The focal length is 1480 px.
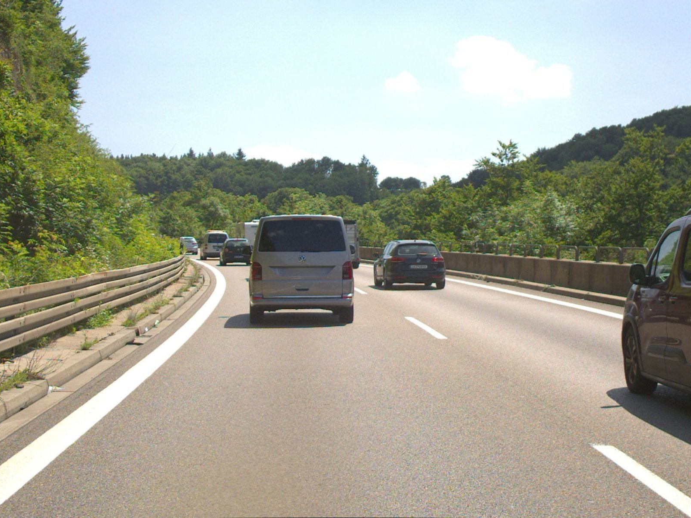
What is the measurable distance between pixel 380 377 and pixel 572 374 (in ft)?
7.54

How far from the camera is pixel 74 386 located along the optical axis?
50.7 feet

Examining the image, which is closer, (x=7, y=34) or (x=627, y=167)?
(x=7, y=34)

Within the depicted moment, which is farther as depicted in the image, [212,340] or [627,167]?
[627,167]

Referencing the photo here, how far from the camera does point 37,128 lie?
38129mm

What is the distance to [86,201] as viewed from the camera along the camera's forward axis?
3786cm

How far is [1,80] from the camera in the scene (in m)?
41.2

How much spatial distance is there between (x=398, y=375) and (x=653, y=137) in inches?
2269

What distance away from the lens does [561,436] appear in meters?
11.5

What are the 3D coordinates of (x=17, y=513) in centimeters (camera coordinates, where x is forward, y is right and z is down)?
(828, -184, 142)

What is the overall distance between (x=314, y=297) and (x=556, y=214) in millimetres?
49874

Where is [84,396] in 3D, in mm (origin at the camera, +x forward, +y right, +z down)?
(14319, -2525, 1322)

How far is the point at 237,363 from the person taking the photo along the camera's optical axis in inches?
713

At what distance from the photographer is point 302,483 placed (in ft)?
30.2

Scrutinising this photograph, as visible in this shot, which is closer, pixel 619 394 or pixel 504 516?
pixel 504 516

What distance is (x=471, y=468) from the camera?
10.0 m

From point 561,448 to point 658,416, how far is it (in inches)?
86.5

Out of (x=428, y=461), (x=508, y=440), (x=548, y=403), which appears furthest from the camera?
(x=548, y=403)

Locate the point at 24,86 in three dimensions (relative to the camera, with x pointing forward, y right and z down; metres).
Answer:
(45.48, -9.89, -5.26)

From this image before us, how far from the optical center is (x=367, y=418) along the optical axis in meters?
12.5

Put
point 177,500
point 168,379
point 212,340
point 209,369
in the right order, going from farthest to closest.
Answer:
1. point 212,340
2. point 209,369
3. point 168,379
4. point 177,500

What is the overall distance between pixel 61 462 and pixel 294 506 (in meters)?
2.43

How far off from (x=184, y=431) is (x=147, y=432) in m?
0.29
